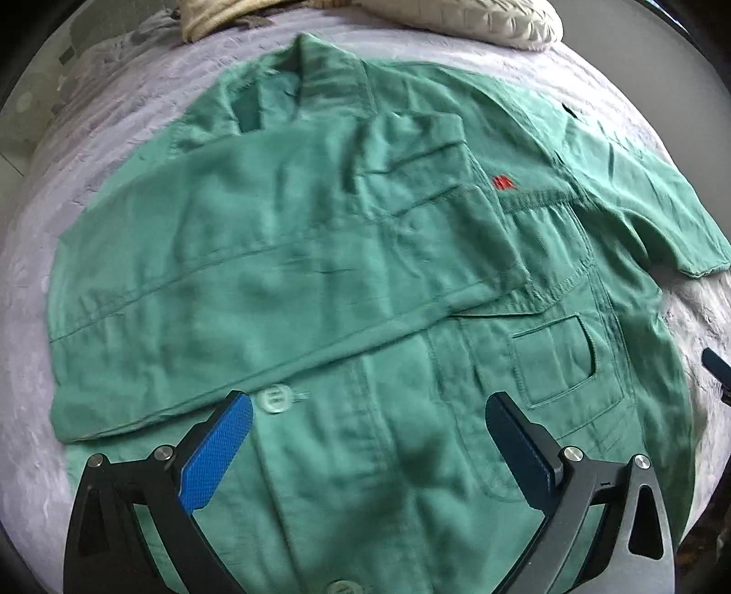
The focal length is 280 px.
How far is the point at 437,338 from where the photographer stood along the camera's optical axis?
0.141 m

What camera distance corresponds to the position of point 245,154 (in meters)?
0.160

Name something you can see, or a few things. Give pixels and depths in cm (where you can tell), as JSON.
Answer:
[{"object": "lilac bedspread", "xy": [114, 136]}, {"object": "white button", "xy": [275, 395], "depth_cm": 13.1}, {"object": "large green jacket", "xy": [346, 283], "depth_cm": 14.4}]

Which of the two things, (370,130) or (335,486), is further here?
(370,130)

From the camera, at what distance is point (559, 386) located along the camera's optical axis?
12.6 cm

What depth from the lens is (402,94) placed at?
0.575ft

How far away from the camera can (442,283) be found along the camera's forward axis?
0.471 ft

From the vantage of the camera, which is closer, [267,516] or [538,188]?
[267,516]

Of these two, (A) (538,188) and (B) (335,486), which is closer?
(B) (335,486)

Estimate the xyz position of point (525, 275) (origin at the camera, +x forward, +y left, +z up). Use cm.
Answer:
(14.2, -9.1, 1.9)

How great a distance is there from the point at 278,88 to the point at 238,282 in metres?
0.188

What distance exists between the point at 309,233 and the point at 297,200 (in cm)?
2.5

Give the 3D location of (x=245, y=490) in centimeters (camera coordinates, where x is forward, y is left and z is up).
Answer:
(11.0, 6.0, -9.0)

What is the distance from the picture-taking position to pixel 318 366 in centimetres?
13.4

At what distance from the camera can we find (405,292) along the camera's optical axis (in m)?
0.142

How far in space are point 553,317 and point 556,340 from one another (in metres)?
0.014

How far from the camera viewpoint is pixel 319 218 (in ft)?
0.505
